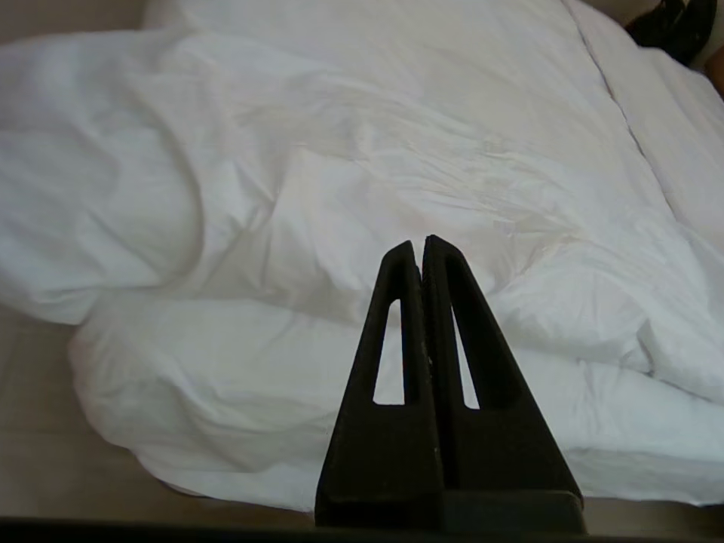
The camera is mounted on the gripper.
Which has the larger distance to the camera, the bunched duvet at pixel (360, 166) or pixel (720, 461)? Pixel (720, 461).
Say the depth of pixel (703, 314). Around 87.3 centimetres.
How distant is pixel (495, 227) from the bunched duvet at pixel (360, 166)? Around 20.9 centimetres.
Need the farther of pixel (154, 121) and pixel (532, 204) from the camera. Pixel (532, 204).
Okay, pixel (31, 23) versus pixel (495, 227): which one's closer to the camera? Pixel (495, 227).
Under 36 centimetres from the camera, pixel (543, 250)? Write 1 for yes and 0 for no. 0
